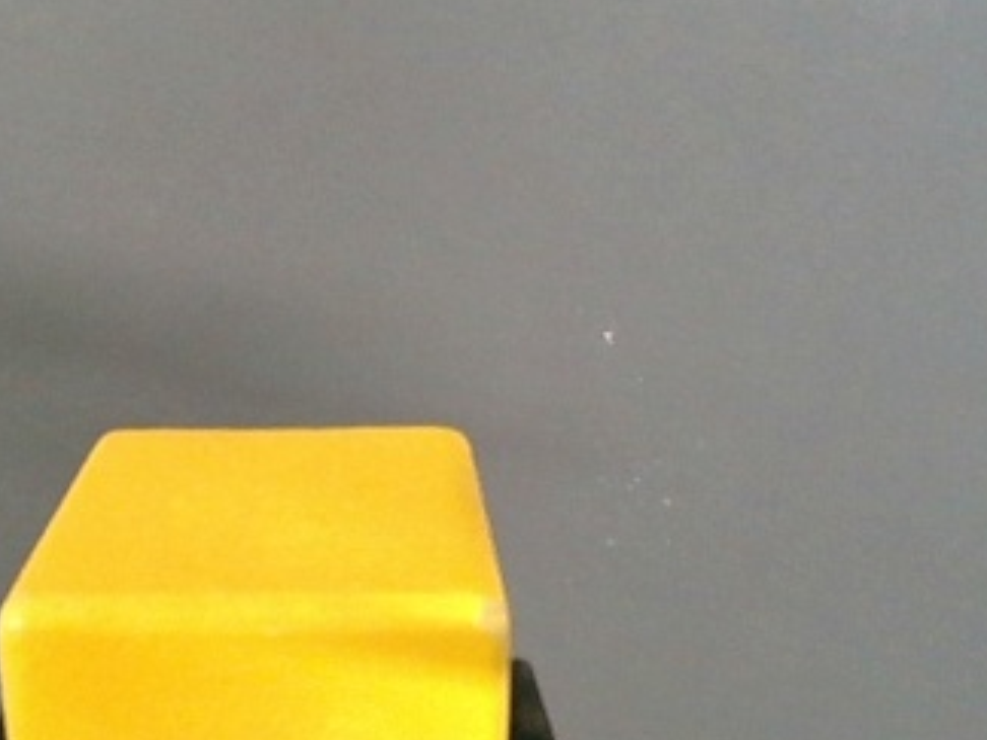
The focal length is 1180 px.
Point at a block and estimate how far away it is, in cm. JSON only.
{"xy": [254, 622], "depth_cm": 11.4}
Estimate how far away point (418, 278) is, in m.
0.55
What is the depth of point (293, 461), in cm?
15.4
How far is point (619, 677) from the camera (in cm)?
58.2
